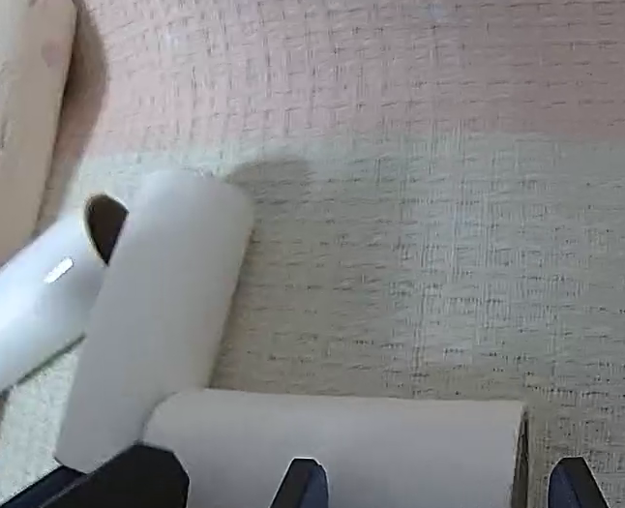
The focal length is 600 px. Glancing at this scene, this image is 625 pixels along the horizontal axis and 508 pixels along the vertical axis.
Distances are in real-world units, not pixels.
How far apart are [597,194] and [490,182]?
36mm

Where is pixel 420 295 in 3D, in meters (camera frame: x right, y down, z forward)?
(0.033, 0.013, 0.183)

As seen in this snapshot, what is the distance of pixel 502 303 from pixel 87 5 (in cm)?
24.2

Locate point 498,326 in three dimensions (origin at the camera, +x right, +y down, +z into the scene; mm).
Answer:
(54, 21, 167)

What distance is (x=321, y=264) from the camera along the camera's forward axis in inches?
8.09

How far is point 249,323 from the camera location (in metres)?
0.209

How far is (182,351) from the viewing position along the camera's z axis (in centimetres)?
18.2

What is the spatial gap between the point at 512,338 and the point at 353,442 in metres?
0.063

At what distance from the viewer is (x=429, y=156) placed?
0.205m

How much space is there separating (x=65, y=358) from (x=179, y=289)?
0.291 feet

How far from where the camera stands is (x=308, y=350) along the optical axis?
0.193 meters

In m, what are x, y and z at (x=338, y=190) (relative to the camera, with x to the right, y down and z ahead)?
(0.009, -0.023, 0.216)

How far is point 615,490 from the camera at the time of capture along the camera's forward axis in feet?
0.433

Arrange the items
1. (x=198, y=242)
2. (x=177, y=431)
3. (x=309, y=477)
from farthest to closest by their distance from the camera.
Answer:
(x=198, y=242) > (x=177, y=431) > (x=309, y=477)

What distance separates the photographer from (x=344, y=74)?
0.780 ft

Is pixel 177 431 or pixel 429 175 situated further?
pixel 429 175

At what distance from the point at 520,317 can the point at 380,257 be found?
2.02 inches

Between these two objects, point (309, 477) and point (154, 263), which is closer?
point (309, 477)

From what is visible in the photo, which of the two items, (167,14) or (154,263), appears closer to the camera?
(154,263)

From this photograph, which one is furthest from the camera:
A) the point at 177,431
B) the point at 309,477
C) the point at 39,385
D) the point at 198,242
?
the point at 39,385

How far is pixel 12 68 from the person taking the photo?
25.0 cm

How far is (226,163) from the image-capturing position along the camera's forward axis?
9.82 inches

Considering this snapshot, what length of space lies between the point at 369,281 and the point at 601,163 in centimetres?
8.6
